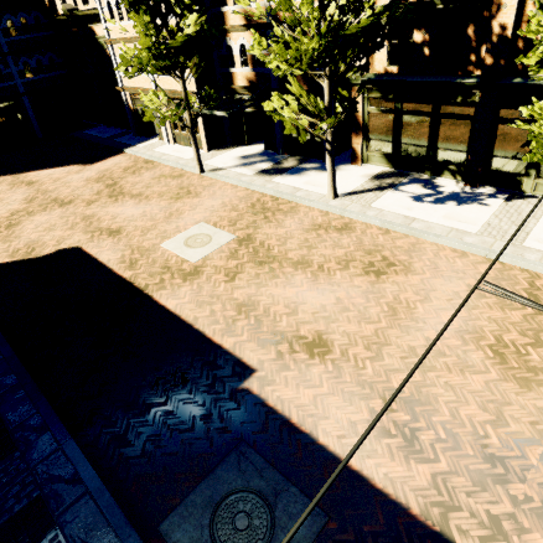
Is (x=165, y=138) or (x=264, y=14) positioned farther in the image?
(x=165, y=138)

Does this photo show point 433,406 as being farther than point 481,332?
No

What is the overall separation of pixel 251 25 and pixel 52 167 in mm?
14778

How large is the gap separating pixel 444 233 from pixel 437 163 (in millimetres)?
4573

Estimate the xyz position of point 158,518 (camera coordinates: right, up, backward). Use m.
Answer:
(-1.97, -4.21, -7.05)

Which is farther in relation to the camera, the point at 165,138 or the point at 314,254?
the point at 165,138

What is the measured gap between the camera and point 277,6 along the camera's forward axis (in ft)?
43.9

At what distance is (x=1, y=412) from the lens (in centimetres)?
885

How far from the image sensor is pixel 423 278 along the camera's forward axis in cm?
1166

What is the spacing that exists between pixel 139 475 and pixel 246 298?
530 cm

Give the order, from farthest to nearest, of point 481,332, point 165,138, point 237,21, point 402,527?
point 165,138 > point 237,21 > point 481,332 > point 402,527

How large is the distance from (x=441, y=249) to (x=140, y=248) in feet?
33.7

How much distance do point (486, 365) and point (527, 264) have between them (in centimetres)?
413

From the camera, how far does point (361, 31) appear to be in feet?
37.3

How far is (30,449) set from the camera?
26.5 ft

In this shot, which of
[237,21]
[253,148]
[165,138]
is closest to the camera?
[237,21]

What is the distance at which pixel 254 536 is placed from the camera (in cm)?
674

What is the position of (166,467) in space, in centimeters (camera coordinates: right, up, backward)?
(-202, -370, -775)

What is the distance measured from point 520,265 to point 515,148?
16.7 ft

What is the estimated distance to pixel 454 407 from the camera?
8.37 meters

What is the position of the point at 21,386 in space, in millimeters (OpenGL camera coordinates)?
(-6042, -2736, -9410)

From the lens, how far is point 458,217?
13.9 meters

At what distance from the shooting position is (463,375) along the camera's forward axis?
8953 mm
